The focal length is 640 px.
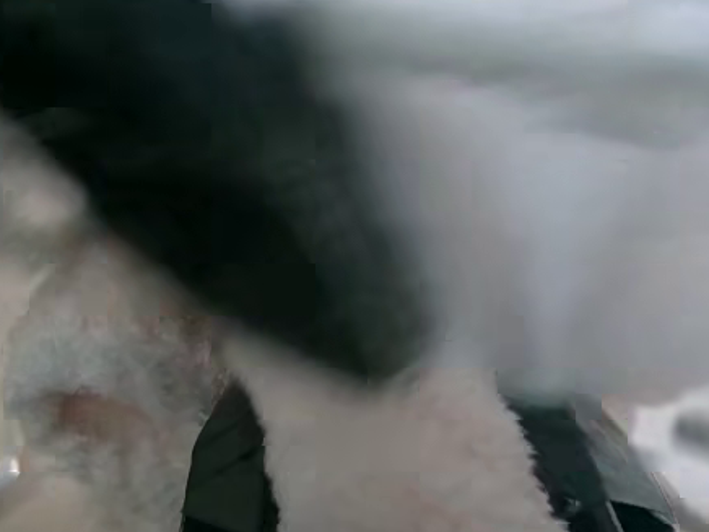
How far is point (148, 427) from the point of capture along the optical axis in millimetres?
87

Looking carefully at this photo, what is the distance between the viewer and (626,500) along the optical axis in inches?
2.55

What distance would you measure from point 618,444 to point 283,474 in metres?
0.036

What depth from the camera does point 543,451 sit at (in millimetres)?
63

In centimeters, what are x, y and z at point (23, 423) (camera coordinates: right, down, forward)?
(-5.0, 2.4, 9.5)

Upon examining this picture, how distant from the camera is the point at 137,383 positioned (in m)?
0.086

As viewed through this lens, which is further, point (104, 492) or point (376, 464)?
point (104, 492)

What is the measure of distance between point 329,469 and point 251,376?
0.053 feet

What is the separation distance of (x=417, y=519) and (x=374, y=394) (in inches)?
0.51

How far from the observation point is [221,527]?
61 mm

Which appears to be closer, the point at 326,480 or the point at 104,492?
the point at 326,480

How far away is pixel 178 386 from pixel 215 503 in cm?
2.4

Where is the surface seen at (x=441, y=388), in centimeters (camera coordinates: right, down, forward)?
(0.9, 1.2, 6.6)

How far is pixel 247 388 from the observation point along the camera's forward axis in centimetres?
7.2

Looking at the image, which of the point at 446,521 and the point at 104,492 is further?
the point at 104,492

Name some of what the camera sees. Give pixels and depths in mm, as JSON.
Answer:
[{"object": "towel", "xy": [413, 498], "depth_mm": 58}]

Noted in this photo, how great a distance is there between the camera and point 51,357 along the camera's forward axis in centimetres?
8.6

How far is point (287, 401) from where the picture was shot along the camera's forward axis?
6.8 centimetres
